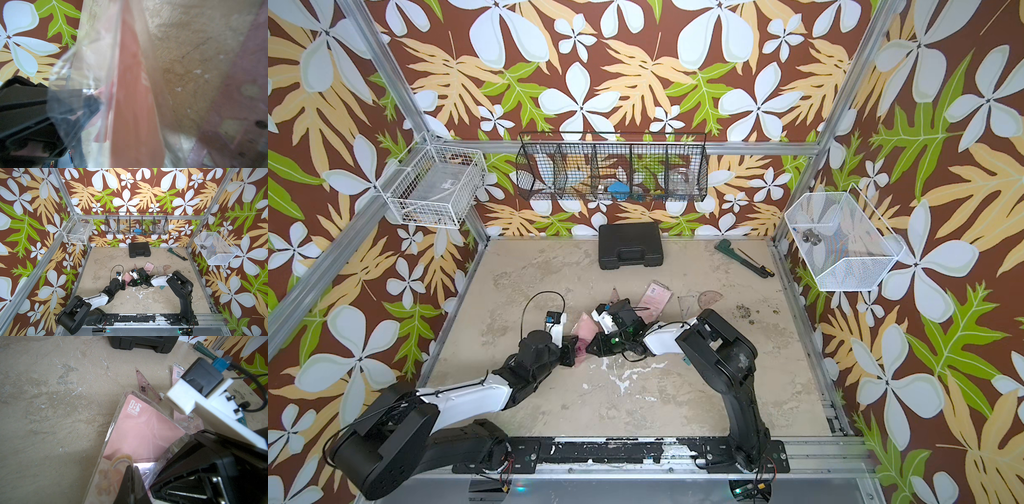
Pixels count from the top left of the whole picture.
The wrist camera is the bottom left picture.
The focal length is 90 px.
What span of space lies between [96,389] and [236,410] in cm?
20.6

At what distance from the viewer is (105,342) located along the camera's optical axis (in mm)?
275

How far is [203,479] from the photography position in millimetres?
87

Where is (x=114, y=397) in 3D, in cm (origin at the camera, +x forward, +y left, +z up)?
(19.5, 3.9, 4.0)

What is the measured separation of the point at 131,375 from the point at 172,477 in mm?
221

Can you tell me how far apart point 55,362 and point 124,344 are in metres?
0.178

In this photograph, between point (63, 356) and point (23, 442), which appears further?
point (63, 356)

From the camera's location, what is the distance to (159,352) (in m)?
0.336

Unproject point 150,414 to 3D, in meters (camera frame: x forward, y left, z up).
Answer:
(0.111, -0.020, 0.005)

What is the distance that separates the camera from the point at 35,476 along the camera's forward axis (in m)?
0.111

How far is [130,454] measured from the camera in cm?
11.3

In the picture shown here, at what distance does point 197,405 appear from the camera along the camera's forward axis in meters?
0.089

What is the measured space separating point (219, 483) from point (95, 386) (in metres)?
0.221

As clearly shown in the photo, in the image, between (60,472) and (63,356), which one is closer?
(60,472)

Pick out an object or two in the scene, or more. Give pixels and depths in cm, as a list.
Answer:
- loose brown set square (143,384): 23.8 cm

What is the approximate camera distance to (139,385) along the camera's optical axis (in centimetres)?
23.3

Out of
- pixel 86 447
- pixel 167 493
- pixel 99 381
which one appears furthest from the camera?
pixel 99 381

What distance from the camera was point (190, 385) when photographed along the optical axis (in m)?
0.088
